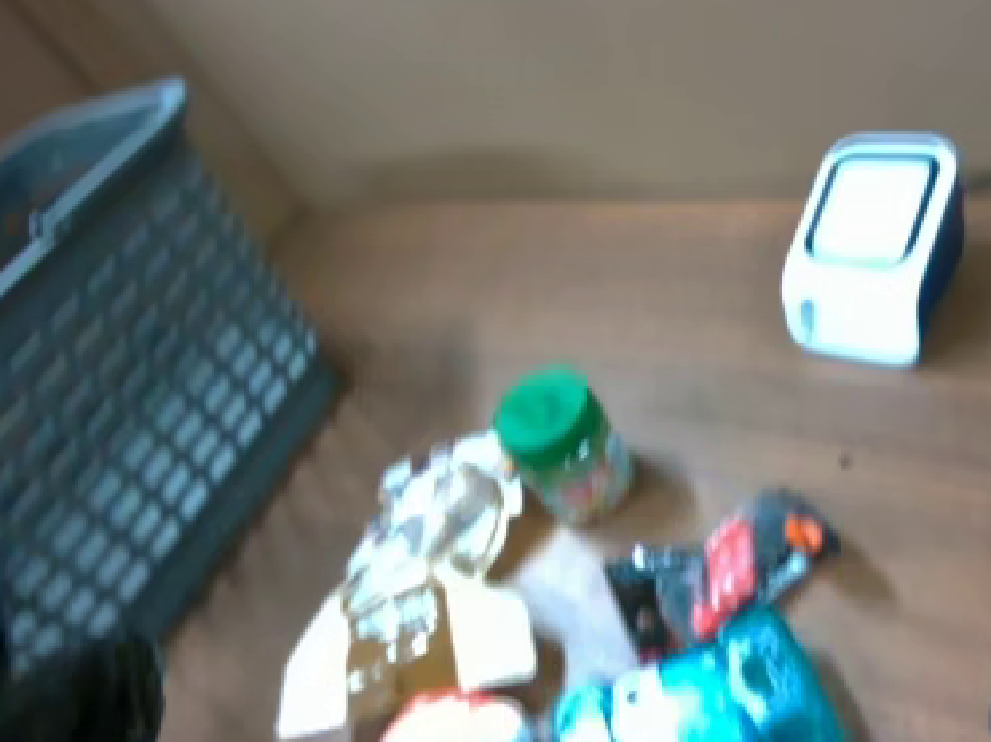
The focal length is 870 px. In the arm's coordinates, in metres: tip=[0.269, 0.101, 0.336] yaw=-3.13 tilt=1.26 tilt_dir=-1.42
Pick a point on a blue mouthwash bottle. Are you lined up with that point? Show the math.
Blue mouthwash bottle: pixel (708, 727)
Where the gripper would land if lowered straight down: below the picture
Offset right in the picture: about -0.067 m
Offset up in the picture: about 0.128 m
Picture right, in the arm's axes = (cos(yaw), sin(yaw)) = (cos(-3.13), sin(-3.13)) = (-1.000, -0.012)
Picture up, in the arm's axes = (-sin(yaw), cos(yaw)) = (0.012, -1.000)
Move = offset right * picture right + offset up * picture up = -0.067 * (-1.000, -0.012) + 0.128 * (0.012, -1.000) = (0.069, -0.127) m
Goal = tip + move = (0.269, 0.101) + (0.069, -0.127) = (0.338, -0.026) m
Distance to move = sqrt(0.069^2 + (-0.127)^2) = 0.145 m
Lined up (within 0.02 m)? 0.145 >= 0.02, so no
